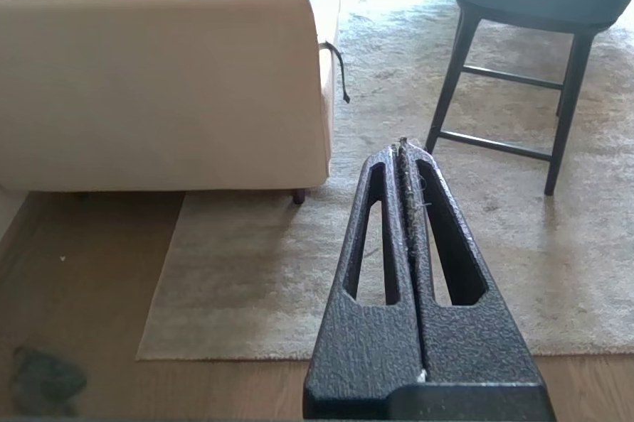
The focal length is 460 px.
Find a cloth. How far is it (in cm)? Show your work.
Pixel: (43, 380)
Endpoints: (12, 379), (86, 386)
Apparent span = √((86 - 12)² + (386 - 379)²) = 74 px
True span ≈ 17.0 cm
Depth = focal length · true span / apparent span = 460 · 17.0 / 74 = 105.7 cm
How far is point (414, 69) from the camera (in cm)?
170.4
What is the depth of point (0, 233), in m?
1.167
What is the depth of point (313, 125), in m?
1.010
